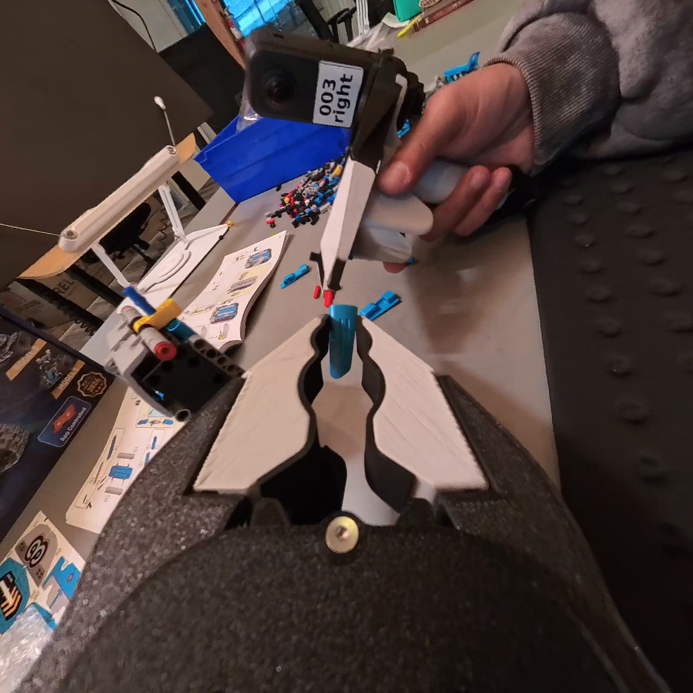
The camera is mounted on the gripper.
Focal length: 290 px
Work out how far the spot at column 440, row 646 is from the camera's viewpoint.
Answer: about 4.0 cm
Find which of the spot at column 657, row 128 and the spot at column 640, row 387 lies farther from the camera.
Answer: the spot at column 657, row 128
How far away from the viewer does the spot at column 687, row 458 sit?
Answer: about 10.2 cm
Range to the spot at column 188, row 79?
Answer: about 132.7 cm
